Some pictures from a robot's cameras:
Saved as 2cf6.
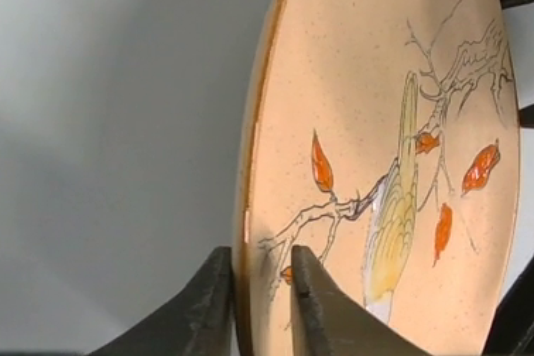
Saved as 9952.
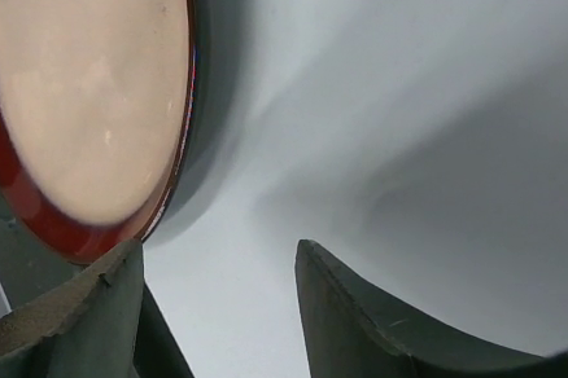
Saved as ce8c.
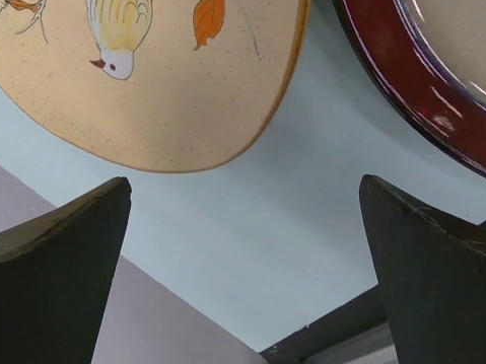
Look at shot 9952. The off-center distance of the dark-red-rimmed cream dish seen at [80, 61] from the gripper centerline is 6.3 cm left.
